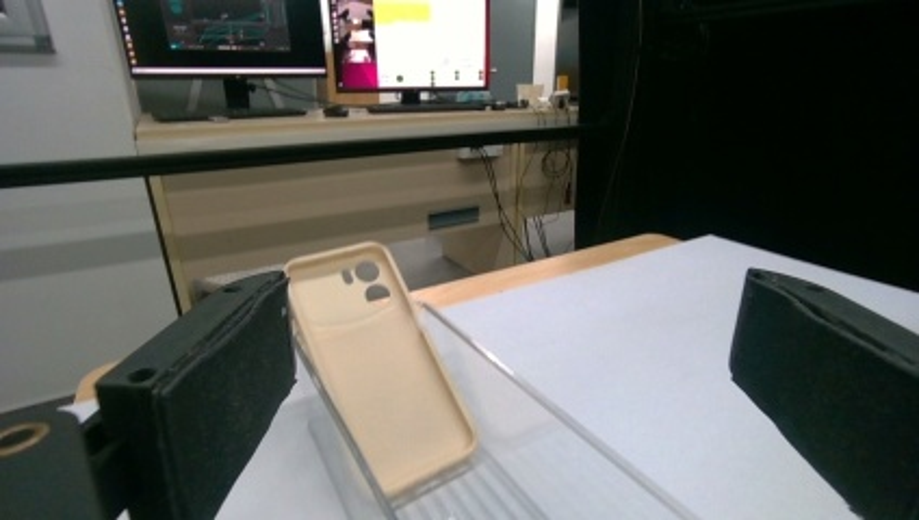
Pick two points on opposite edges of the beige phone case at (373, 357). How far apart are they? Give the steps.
True span ≈ 16.8 cm
Edges: (324, 254), (431, 477)
Apparent span = √((431 - 324)² + (477 - 254)²) = 247 px
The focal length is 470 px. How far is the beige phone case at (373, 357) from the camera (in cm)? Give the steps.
Depth = focal length × true span / apparent span = 470 × 16.8 / 247 = 32.0 cm
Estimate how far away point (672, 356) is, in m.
0.414
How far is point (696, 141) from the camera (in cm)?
145.4
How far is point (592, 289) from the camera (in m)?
0.545
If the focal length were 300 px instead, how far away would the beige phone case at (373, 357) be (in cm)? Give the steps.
Depth = focal length × true span / apparent span = 300 × 16.8 / 247 = 20.4 cm
